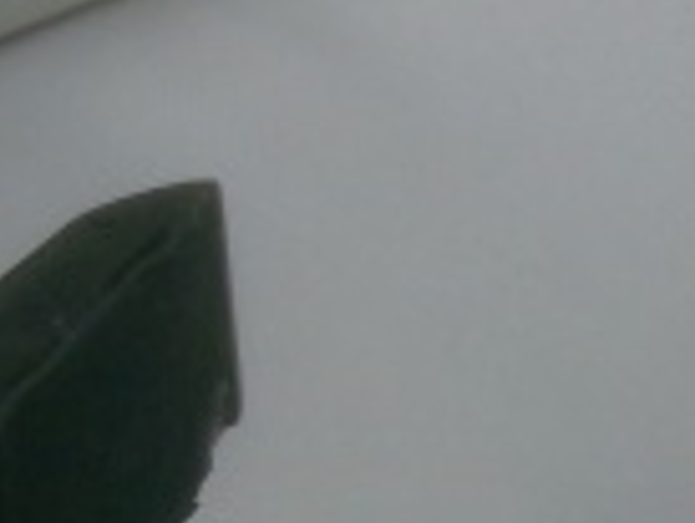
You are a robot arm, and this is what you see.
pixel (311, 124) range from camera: 0.316 m
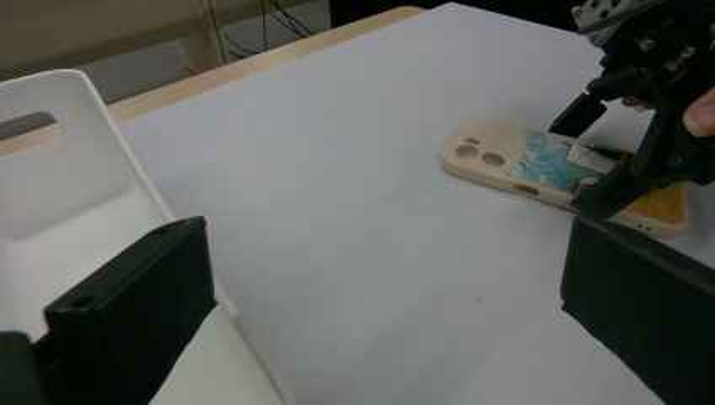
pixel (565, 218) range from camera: 0.258 m
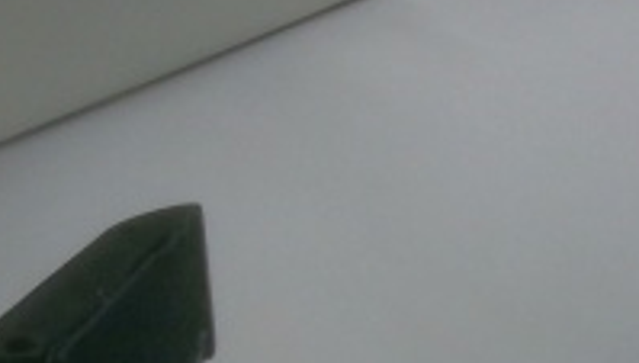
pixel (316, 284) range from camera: 0.257 m
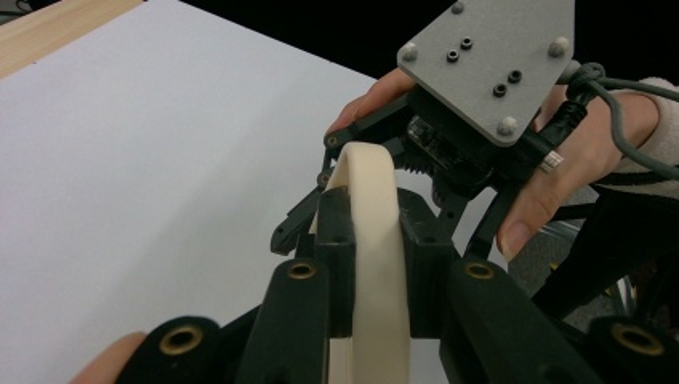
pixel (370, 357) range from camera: 0.079 m
